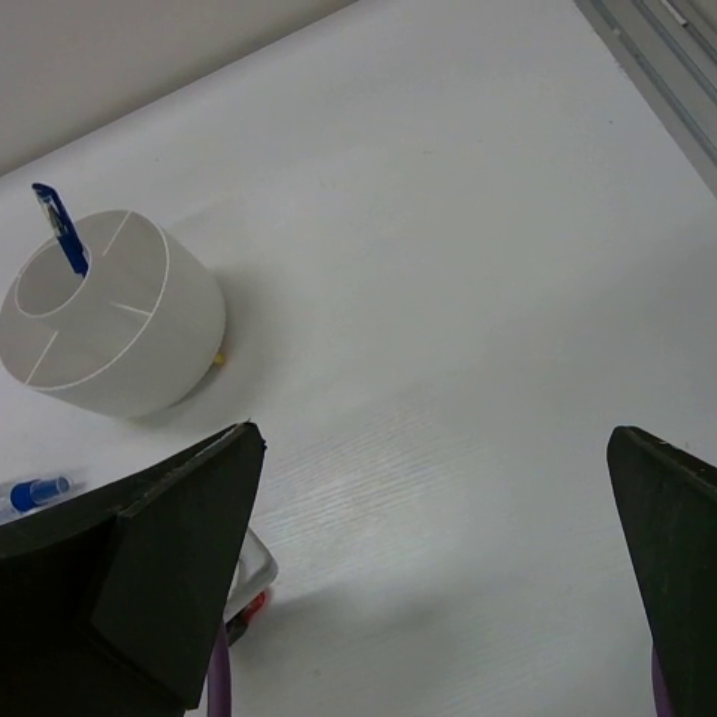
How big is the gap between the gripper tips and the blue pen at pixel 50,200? approximately 36.1 cm
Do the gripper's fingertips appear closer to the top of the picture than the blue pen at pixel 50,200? no
